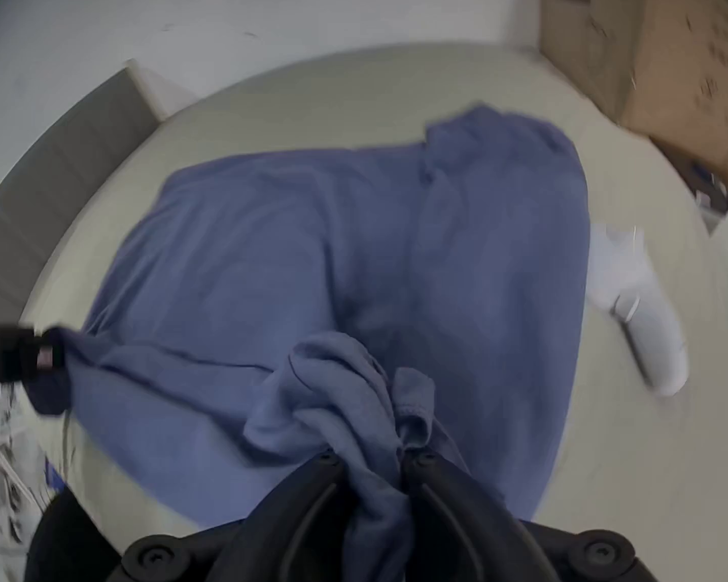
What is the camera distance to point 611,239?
0.140 meters

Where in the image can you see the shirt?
(339,394)

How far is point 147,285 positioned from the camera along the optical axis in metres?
0.258

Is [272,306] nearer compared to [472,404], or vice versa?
[472,404]

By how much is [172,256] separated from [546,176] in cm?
35.5

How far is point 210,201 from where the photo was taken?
29.1 centimetres

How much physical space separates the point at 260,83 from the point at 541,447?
3.093ft

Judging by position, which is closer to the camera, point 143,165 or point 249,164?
point 249,164

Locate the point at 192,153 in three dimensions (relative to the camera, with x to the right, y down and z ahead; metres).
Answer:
(-0.317, -0.263, 0.443)

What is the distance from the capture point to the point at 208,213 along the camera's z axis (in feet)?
0.916

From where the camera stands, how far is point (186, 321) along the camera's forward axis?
21.7 centimetres

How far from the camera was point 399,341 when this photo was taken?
166 millimetres

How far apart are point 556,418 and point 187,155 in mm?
633

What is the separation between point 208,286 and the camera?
22.9 cm

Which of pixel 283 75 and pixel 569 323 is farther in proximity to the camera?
pixel 283 75

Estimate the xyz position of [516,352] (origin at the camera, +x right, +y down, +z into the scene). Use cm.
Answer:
(8.3, 3.2, 14.0)

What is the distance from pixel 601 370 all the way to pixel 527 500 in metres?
0.085

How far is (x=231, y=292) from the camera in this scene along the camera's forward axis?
21.8 centimetres
